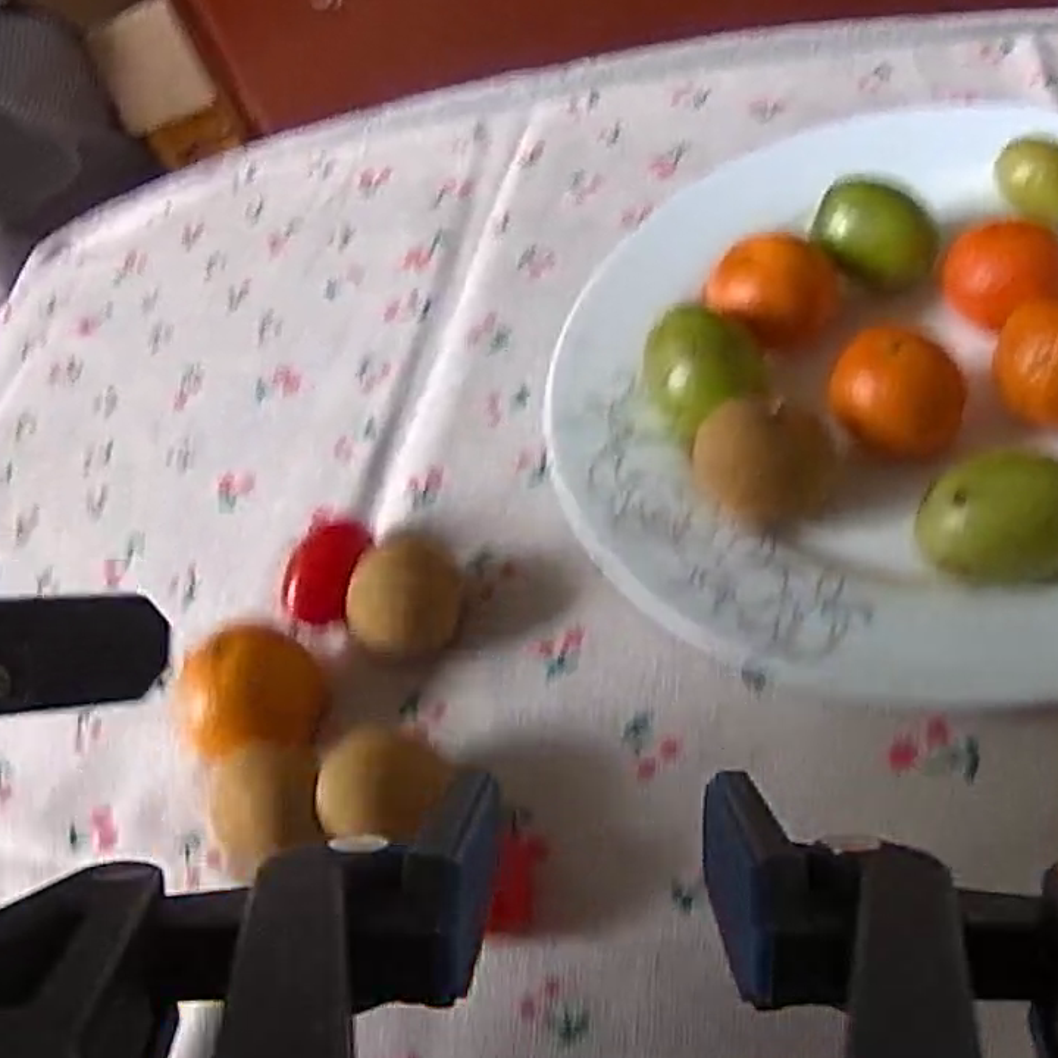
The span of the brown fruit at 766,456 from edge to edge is 3 centimetres.
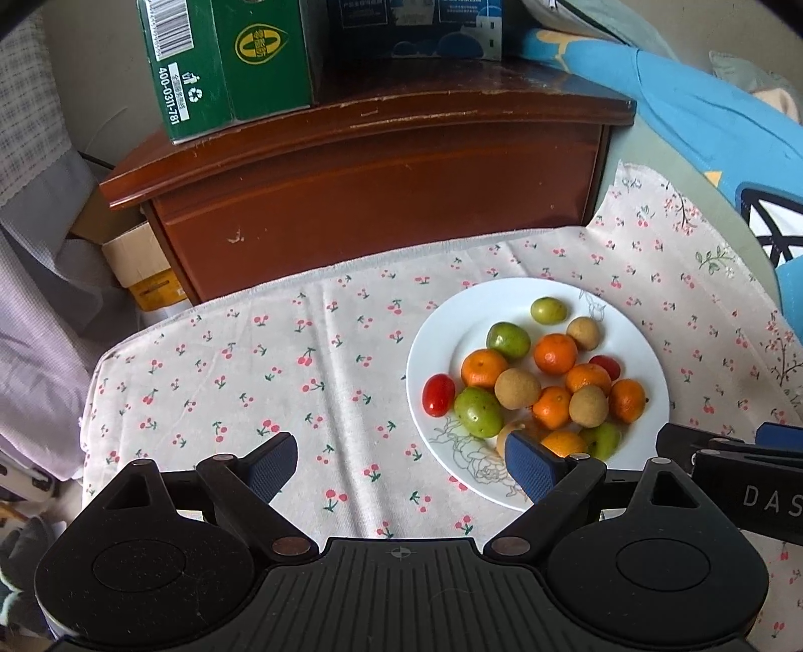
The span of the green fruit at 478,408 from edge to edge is 3 centimetres.
